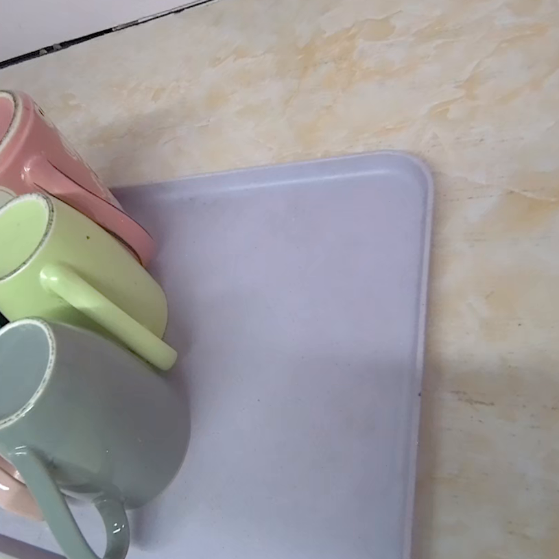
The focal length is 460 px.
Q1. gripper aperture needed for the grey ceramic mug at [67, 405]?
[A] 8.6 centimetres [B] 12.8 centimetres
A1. [A]

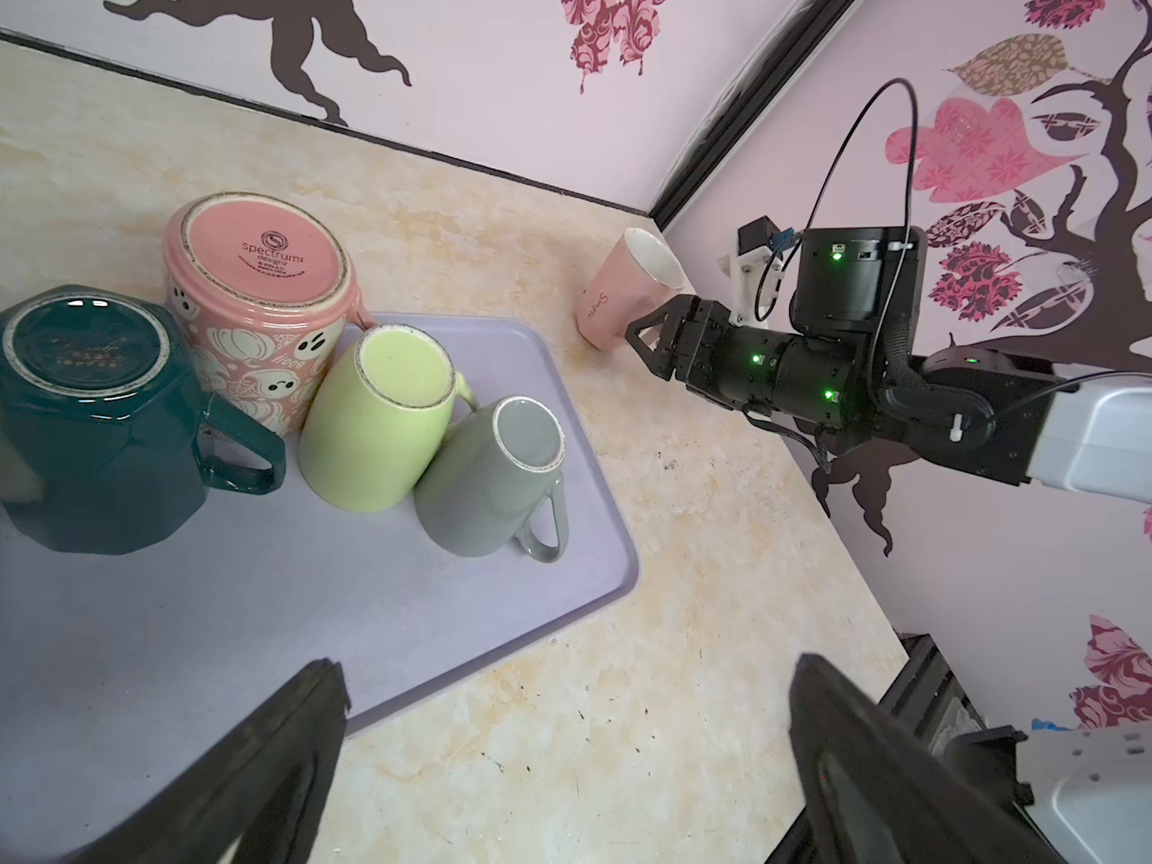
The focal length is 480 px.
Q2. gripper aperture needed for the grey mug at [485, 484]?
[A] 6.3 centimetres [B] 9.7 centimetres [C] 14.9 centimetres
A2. [B]

